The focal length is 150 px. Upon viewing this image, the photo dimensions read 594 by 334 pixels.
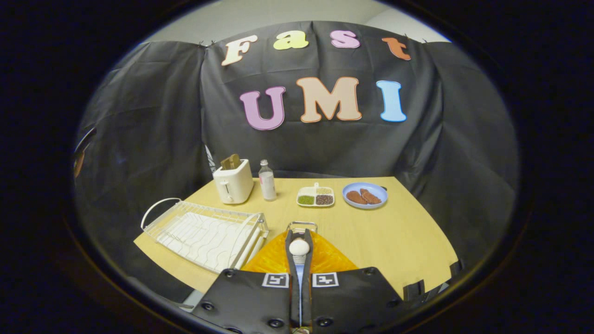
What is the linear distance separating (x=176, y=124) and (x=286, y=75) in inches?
31.11

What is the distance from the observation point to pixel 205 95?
0.828 meters

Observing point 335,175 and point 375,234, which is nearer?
point 375,234

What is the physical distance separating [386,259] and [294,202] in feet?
1.422

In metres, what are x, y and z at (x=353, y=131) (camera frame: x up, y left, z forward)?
(0.267, -0.306, 0.794)

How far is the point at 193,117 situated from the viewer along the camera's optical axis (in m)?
0.835

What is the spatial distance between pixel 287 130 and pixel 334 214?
1.978 feet

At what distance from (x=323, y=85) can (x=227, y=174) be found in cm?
73.2

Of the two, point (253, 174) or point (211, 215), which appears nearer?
point (211, 215)

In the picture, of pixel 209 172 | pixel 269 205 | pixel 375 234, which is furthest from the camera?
pixel 209 172

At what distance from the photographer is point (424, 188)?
0.786 m

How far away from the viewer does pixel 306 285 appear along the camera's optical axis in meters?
0.061

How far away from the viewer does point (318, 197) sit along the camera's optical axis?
626 millimetres

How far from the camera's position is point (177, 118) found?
0.693m

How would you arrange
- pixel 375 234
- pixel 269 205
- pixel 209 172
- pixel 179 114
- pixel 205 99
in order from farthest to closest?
pixel 209 172 → pixel 205 99 → pixel 179 114 → pixel 269 205 → pixel 375 234

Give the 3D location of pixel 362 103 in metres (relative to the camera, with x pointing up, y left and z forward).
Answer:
(0.448, -0.354, 0.720)

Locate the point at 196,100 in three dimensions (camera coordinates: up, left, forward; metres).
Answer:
(0.630, 0.779, 0.821)

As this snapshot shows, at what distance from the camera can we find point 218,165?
1047mm

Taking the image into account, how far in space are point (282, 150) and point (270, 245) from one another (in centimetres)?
83.7

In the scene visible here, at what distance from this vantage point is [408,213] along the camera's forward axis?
1.515 ft

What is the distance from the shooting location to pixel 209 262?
30.3 centimetres

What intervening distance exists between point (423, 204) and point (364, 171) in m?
0.547
